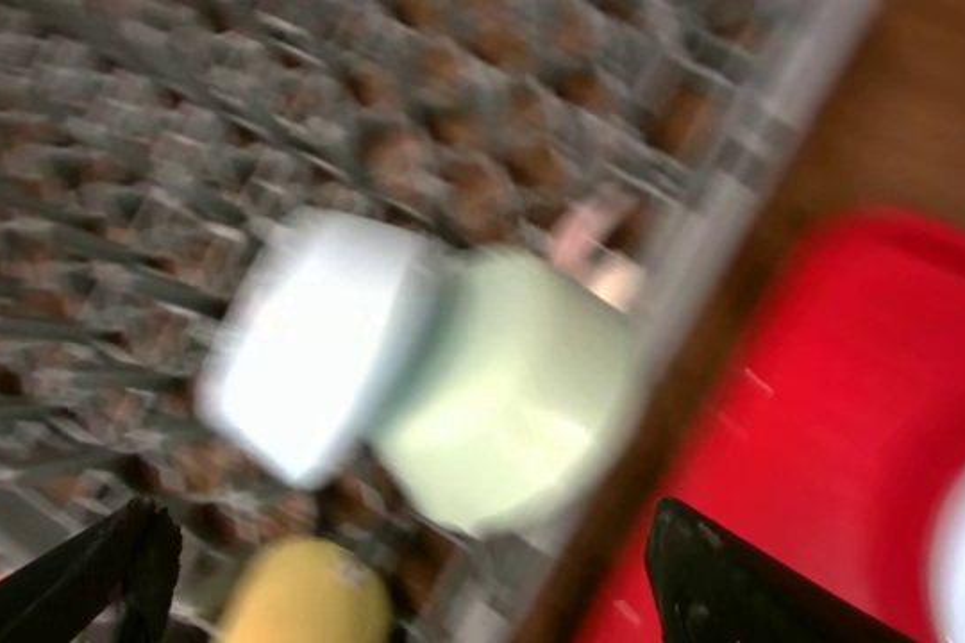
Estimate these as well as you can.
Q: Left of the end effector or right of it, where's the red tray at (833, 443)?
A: Right.
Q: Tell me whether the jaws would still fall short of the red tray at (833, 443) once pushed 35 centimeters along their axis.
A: No.
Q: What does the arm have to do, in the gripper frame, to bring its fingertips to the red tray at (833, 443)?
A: 21.9 centimeters right, 11.6 centimeters down, 17.0 centimeters forward.
